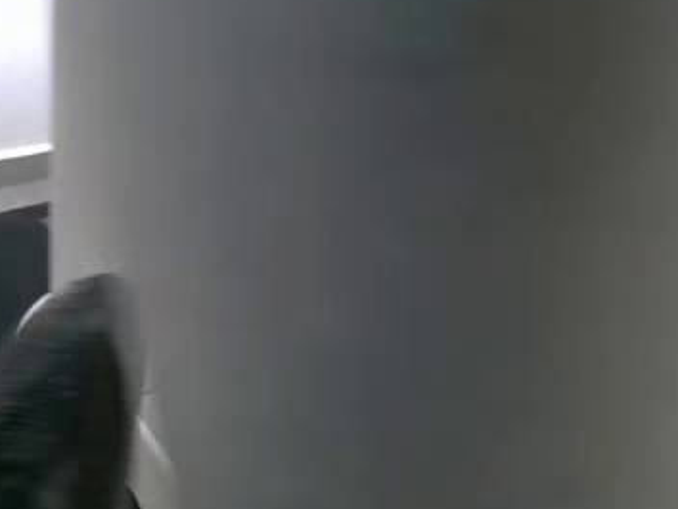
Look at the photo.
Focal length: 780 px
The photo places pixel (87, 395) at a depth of 0.070 meters.
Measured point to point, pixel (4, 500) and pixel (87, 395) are 0.014 meters apart.
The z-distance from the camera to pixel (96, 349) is 0.074 meters.
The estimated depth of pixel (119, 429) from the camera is 0.077 meters.
